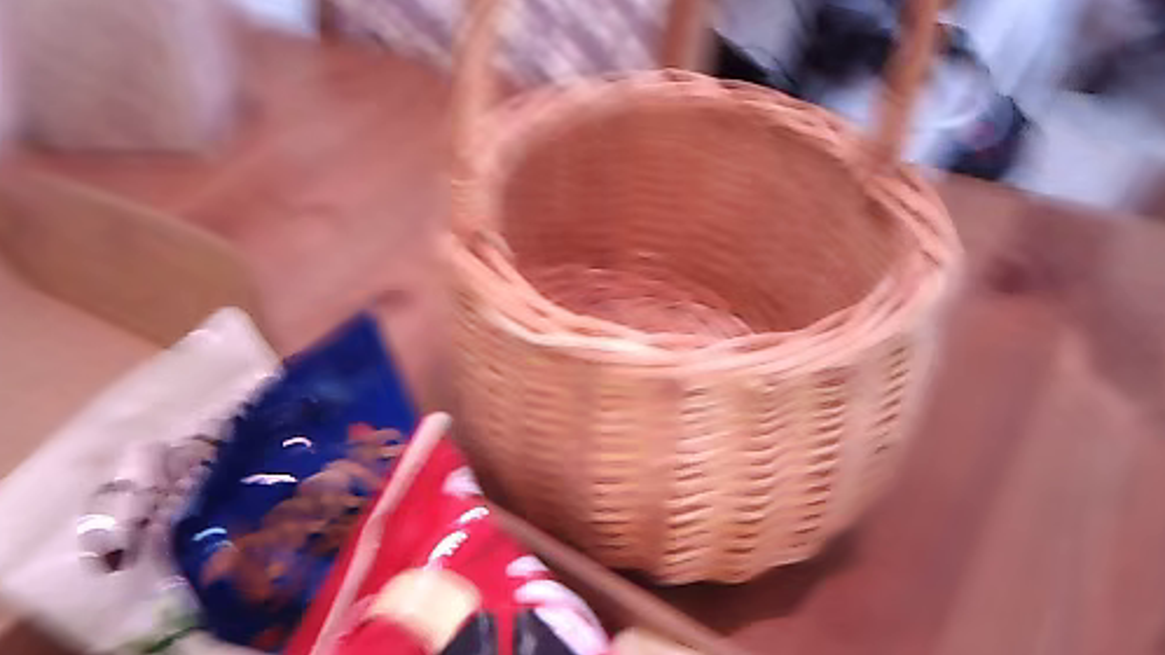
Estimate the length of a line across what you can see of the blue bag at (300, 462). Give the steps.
Actual size ≈ 11.5 cm
Edge pixels: (204, 622), (380, 332)
Size in the image = sqrt((380 - 204)^2 + (622 - 332)^2) = 339 px
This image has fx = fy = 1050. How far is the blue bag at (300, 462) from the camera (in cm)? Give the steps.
Distance = focal length * actual size / size in the image = 1050 * 11.5 / 339 = 35.6 cm
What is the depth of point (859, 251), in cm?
44.9
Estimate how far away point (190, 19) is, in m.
0.649
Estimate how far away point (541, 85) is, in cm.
76.6
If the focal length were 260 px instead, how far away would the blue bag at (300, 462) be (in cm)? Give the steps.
Distance = focal length * actual size / size in the image = 260 * 11.5 / 339 = 8.8 cm
